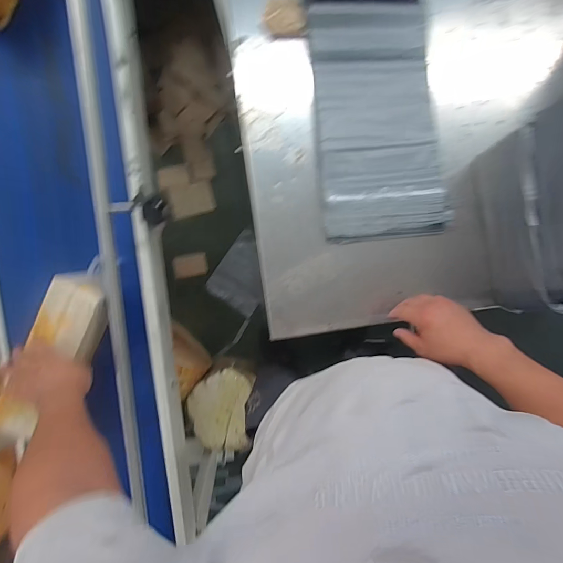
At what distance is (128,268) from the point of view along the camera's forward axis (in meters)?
0.77

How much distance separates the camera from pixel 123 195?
2.524 ft

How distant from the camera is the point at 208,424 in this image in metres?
1.13

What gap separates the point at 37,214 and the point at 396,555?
0.88 metres

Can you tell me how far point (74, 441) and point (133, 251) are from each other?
423 millimetres

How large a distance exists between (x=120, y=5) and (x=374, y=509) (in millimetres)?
994

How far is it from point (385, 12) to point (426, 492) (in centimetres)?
81.1

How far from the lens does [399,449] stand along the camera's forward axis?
0.26 metres

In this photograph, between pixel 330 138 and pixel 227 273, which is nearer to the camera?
pixel 330 138

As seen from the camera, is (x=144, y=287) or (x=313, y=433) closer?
(x=313, y=433)

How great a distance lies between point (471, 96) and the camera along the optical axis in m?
0.70

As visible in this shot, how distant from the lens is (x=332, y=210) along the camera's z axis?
63.6cm

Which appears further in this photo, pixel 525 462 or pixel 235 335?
pixel 235 335

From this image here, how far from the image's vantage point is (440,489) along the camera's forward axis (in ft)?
0.73

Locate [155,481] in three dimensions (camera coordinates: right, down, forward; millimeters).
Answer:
(-288, 459, 801)

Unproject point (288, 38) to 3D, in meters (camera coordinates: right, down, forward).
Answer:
(0.015, -0.458, 0.678)

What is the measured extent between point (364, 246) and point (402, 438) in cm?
44.3

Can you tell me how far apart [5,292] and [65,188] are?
0.26 metres

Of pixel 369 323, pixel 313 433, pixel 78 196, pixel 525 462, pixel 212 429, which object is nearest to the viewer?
pixel 525 462

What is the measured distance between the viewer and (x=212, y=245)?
56.67 inches

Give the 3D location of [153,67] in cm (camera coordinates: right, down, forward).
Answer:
(-47.9, -80.4, 136.6)

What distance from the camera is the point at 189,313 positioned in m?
1.41

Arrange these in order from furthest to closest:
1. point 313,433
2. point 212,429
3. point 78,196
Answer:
point 212,429, point 78,196, point 313,433
